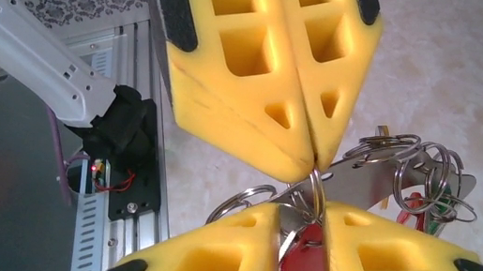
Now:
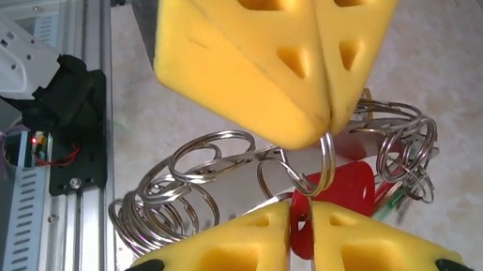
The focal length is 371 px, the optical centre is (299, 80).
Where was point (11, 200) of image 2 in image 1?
[75, 225]
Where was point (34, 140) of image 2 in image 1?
[93, 167]
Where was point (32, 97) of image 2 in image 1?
[90, 125]
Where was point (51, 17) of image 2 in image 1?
[105, 53]
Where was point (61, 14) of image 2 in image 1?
[114, 49]
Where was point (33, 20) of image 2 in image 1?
[90, 56]
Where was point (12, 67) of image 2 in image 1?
[73, 97]
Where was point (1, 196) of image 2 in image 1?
[66, 221]
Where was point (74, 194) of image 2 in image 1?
[131, 219]
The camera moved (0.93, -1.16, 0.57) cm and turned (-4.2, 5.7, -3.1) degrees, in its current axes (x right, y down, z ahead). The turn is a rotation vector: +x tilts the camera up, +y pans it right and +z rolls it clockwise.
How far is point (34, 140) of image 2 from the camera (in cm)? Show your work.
Match in image 1: (93, 167)
Lens distortion: small
Corrected for the turn = (93, 167) rotated by (4.2, -5.7, 3.1) degrees = (41, 131)
Parallax in y = 131 - 140 = -9 px, too small to triangulate
Depth by eye: about 53.4 cm
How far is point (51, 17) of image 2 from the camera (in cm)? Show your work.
Match in image 1: (105, 53)
Lens distortion: small
Corrected for the turn = (105, 53) rotated by (4.2, -5.7, 3.1) degrees = (56, 11)
Parallax in y = 11 - 17 = -6 px, too small to triangulate
Depth by eye: about 66.8 cm
